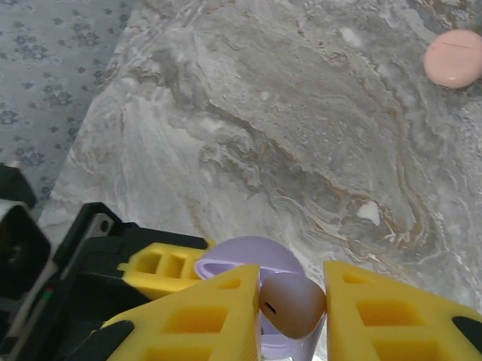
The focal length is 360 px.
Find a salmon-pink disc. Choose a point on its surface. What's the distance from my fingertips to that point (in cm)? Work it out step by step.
Where the fingertips would meet: at (292, 279), depth ≈ 9.4 cm
Salmon-pink disc: at (456, 58), depth ≈ 28.8 cm
Forward = object depth − fingertip depth = 28.8 − 9.4 = 19.4 cm
Right of the fingertips ≈ 13.4 cm
Down from the fingertips ≈ -10.2 cm
Straight-line distance = √(forward² + right² + down²) = √(19.4² + 13.4² + (-10.2)²) = 25.7 cm
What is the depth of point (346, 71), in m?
0.36
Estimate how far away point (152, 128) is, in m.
0.51
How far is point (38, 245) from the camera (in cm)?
15.9
